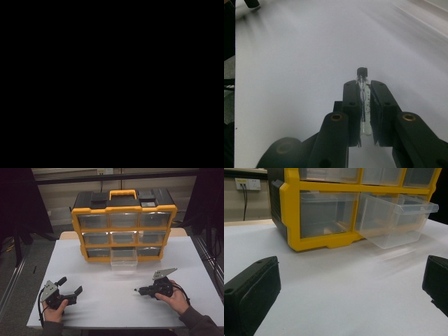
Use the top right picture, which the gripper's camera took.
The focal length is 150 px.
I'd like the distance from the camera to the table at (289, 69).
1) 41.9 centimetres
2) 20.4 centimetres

2) 20.4 centimetres

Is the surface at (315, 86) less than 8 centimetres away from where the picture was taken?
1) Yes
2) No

2) No

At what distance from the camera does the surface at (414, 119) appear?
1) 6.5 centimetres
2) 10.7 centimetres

1) 6.5 centimetres

